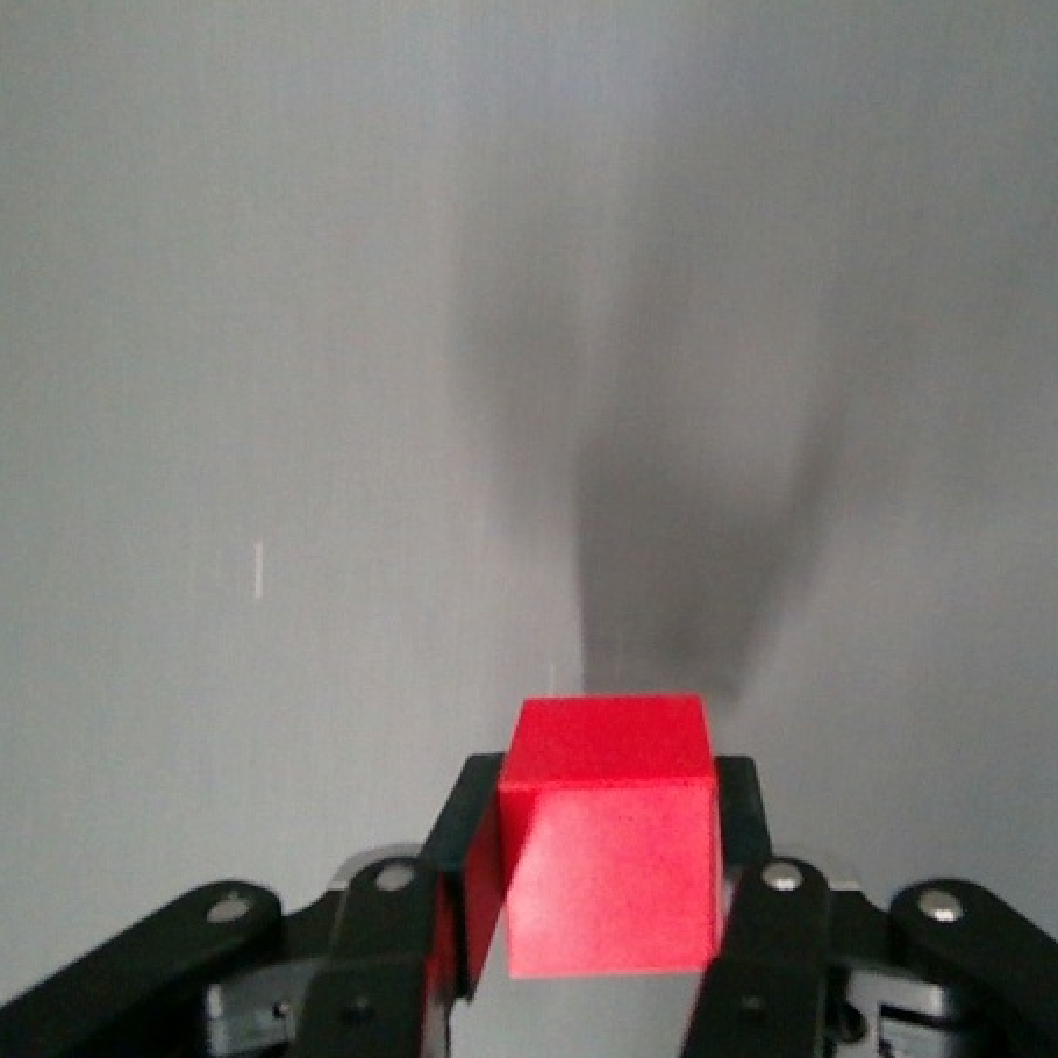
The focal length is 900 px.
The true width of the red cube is 3 cm.
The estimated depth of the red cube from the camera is 14 cm.
